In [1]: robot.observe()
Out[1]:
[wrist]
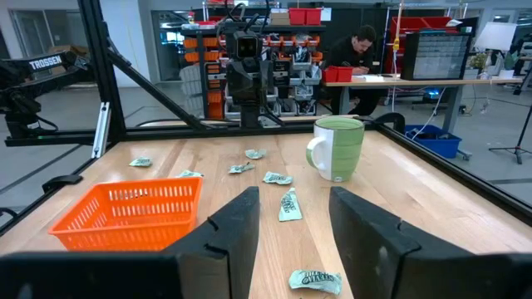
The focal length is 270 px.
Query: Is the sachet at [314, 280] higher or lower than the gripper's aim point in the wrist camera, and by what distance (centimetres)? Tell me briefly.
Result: Moving 16.4 centimeters down aligns it.
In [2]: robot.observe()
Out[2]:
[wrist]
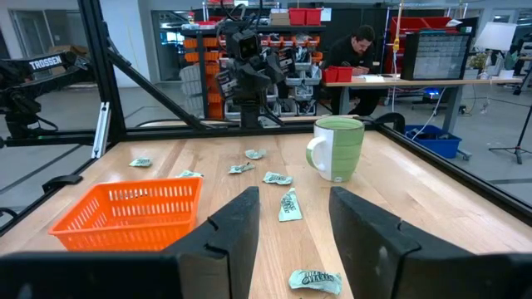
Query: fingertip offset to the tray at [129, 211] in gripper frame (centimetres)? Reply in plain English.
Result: Estimate: 21.2 centimeters to the left, 16.2 centimeters down and 23.8 centimeters forward.
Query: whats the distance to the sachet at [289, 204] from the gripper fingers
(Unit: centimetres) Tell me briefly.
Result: I estimate 31.2 centimeters.
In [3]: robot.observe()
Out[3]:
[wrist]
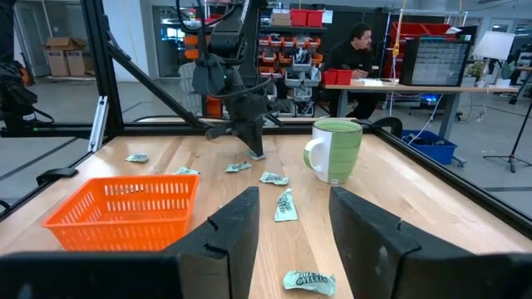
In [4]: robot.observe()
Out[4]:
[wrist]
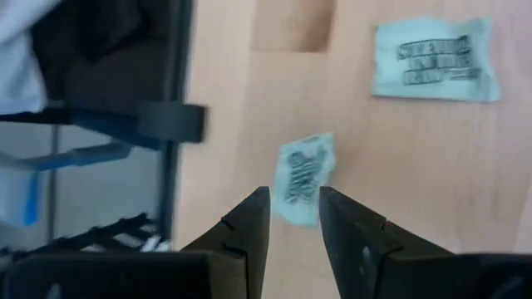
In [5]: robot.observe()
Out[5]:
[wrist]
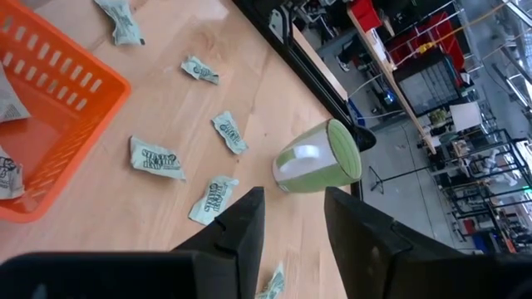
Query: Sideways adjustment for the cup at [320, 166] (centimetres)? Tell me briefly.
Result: Should be 5.3 centimeters to the right.
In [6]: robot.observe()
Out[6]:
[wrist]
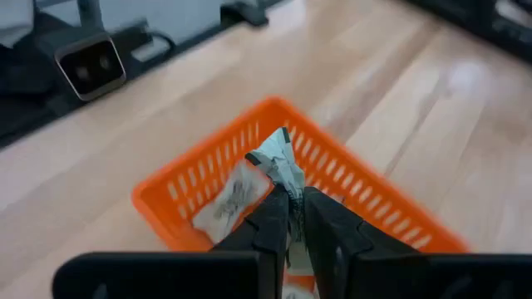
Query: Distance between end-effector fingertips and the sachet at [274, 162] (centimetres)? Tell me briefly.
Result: The sachet at [274, 162] is 1.6 centimeters away.
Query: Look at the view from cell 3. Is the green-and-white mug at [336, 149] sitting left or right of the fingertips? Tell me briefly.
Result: Right, as far as I can tell.
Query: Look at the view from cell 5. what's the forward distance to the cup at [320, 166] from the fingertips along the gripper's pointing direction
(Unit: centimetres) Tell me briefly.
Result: That'd be 20.3 centimeters.
